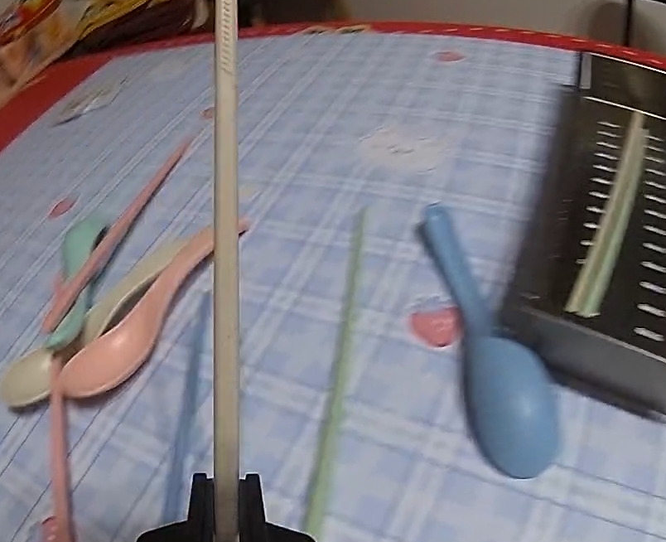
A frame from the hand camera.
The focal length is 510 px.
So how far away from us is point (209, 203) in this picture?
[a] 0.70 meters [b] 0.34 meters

[b]

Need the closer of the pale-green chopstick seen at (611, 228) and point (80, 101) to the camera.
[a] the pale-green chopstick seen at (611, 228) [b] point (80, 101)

[a]

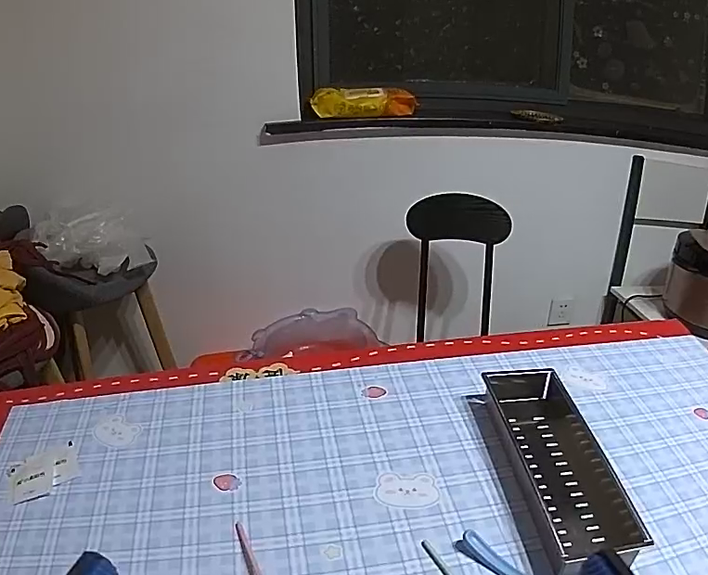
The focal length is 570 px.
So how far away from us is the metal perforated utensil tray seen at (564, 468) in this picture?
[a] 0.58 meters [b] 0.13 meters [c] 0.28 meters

[a]

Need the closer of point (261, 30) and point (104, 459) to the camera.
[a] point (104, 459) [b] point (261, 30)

[a]

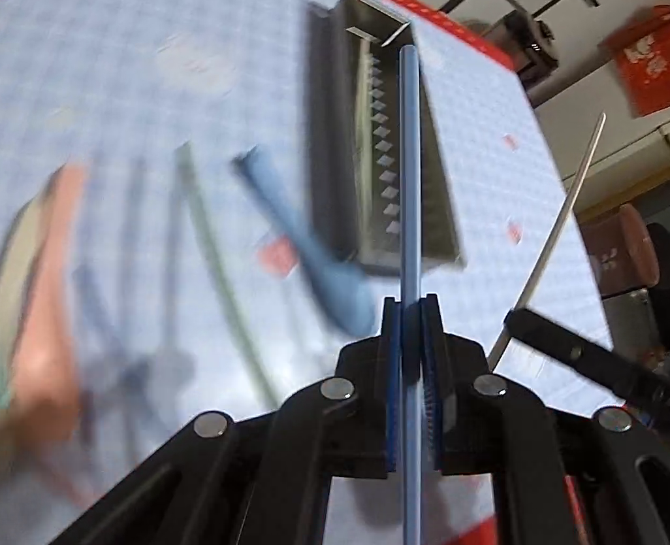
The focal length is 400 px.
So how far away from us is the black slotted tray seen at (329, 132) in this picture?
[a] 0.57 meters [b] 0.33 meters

[b]

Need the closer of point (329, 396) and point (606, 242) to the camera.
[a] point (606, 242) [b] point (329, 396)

[b]

